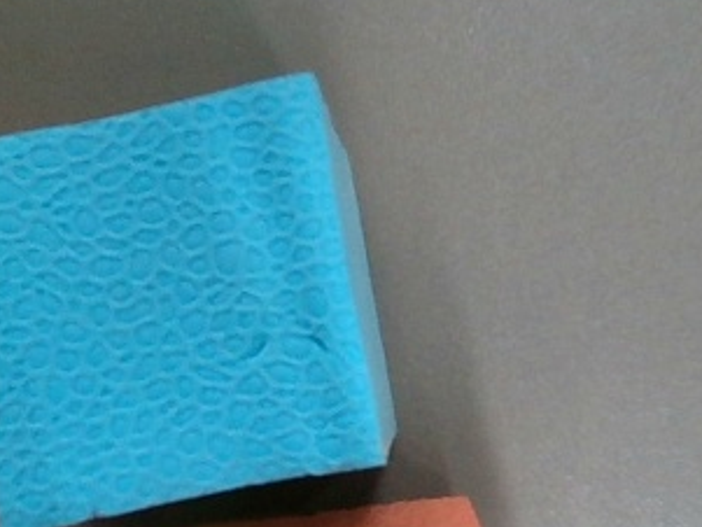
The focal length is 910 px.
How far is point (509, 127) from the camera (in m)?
0.193
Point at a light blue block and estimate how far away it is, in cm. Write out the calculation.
Location: (159, 271)
Opposite edges: (128, 115), (201, 492)
Span in the image = sqrt((201 - 128)^2 + (492 - 115)^2) = 384 px
Real span: about 5.7 cm
Depth = focal length * real span / span in the image = 910 * 5.7 / 384 = 13.5 cm
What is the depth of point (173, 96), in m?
0.194
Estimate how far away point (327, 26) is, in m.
0.194
